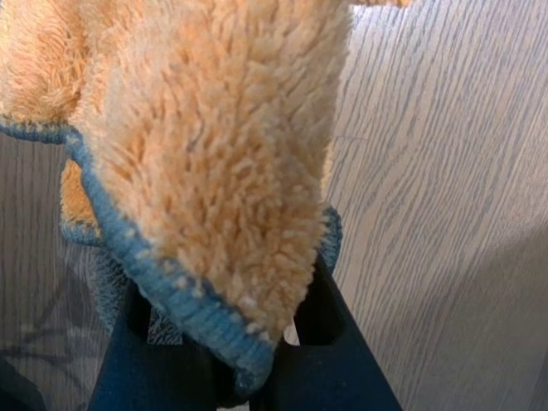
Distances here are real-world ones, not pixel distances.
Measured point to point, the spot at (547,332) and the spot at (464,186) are 19.6 centimeters apart.
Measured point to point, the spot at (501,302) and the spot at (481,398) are 12.2 centimeters apart.
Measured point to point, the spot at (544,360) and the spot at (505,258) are 14.0 centimeters apart.
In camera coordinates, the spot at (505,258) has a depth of 53.4 centimeters.
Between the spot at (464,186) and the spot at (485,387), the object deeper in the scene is the spot at (485,387).
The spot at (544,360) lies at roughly 59.7 centimeters from the camera.
